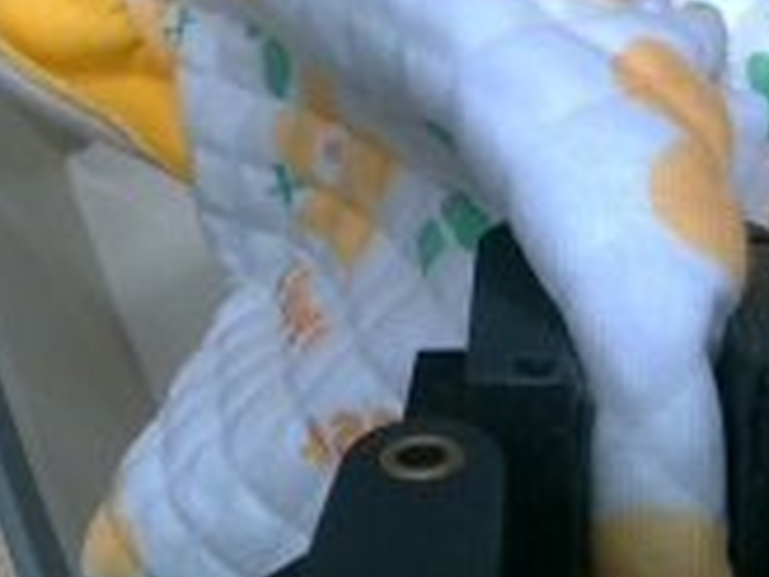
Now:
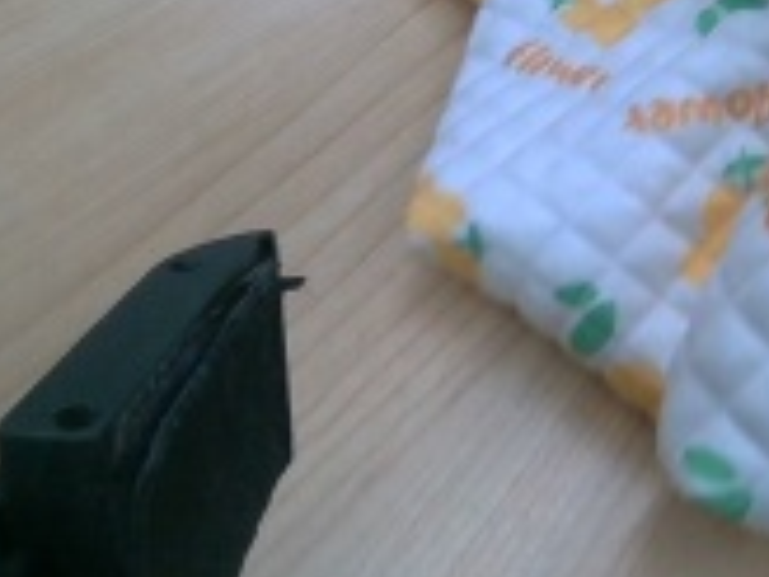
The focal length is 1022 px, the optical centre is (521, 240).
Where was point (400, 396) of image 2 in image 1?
out of view
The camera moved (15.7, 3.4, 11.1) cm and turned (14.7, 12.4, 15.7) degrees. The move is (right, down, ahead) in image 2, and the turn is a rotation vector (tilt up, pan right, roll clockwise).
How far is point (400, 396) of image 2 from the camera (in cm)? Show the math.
Match in image 1: out of view, so can't triangulate
Depth by eye ≈ 19.7 cm
